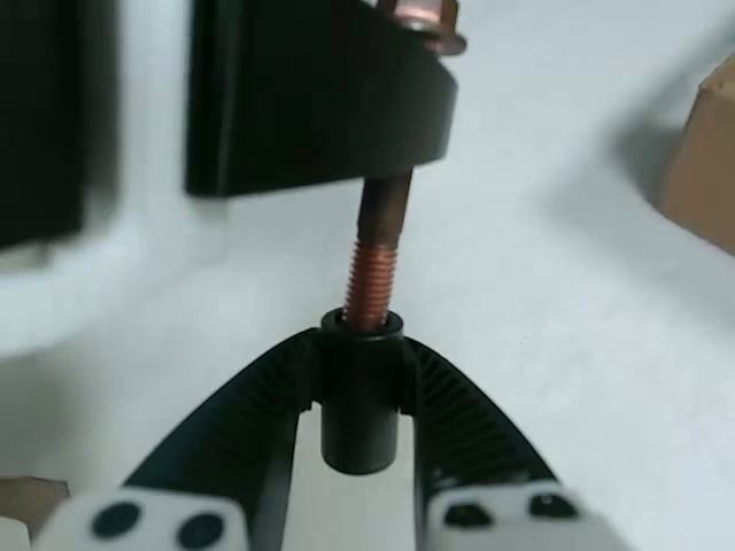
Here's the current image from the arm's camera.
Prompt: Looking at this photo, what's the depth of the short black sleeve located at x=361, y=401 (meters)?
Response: 0.122 meters

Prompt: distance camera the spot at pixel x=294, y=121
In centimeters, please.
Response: 6.2 centimeters

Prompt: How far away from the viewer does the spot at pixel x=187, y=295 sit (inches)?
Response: 9.5 inches

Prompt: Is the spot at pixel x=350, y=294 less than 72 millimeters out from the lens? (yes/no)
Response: No

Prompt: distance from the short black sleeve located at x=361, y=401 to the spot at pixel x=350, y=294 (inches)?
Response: 1.0 inches

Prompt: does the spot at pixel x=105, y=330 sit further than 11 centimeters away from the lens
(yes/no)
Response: Yes

